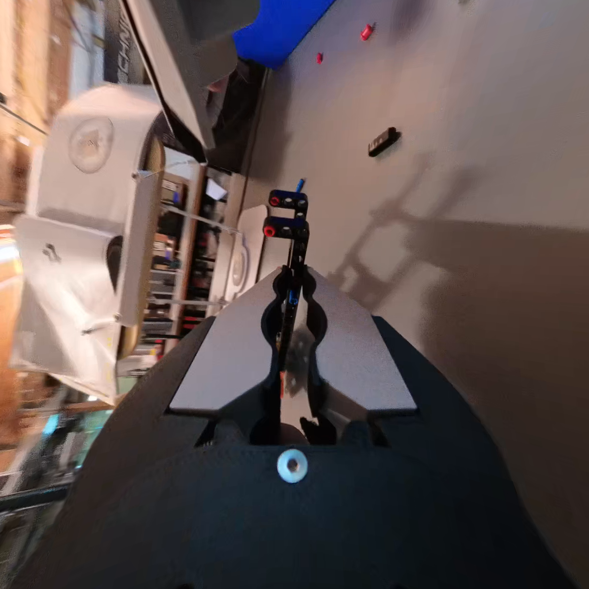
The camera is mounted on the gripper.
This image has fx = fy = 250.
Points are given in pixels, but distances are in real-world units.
Going straight from the spot at column 571, row 186 to the spot at column 534, row 552 covers 4.8 in.
The spot at column 151, row 312 is at a depth of 116.9 in.
In the comparison between the spot at column 583, row 148 and the spot at column 429, row 116, the closer to the camera is the spot at column 583, row 148.
